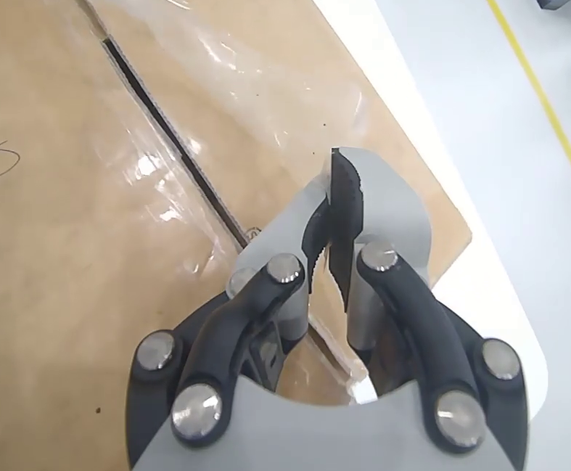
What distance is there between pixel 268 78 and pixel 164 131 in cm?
6.0

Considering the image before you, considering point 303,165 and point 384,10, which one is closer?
point 303,165

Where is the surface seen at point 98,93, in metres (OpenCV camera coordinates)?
(-0.079, -0.058, 0.146)

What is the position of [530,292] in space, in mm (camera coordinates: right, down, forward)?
(1103, 282, 1498)

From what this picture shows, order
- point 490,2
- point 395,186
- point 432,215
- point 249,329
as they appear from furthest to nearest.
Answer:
point 490,2 → point 432,215 → point 395,186 → point 249,329

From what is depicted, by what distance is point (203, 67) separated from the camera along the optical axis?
0.164 metres

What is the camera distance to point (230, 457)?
60 mm

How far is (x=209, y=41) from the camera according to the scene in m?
0.167

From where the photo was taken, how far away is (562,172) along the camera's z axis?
1.752 m

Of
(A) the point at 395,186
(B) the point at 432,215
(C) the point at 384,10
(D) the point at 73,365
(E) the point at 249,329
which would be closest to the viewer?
(E) the point at 249,329

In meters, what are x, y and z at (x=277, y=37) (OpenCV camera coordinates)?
(-0.008, -0.109, 0.182)

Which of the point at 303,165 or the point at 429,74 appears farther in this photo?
the point at 429,74

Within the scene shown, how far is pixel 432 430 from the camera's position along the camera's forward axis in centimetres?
5.7

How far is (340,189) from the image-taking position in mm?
109

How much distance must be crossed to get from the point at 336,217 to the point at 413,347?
5.2 cm

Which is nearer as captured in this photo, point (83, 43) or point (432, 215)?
point (83, 43)

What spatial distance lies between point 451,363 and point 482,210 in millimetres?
1592

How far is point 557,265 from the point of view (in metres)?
1.610

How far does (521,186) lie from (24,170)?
6.278 feet

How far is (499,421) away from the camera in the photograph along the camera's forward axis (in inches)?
2.38

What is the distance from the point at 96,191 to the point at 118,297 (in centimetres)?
4.1

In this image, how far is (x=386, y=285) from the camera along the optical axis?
80 mm

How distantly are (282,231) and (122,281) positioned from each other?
73mm
